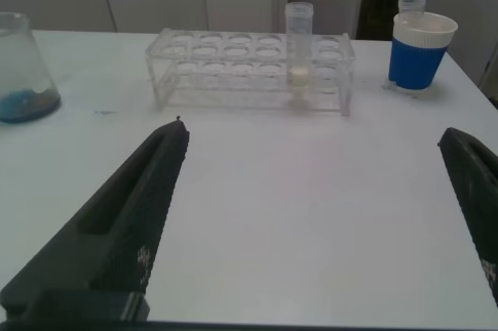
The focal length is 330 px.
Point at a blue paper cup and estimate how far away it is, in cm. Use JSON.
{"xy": [424, 32], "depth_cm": 39.3}
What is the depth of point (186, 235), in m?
0.274
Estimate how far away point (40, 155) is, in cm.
34.4
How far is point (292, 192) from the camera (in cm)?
31.3
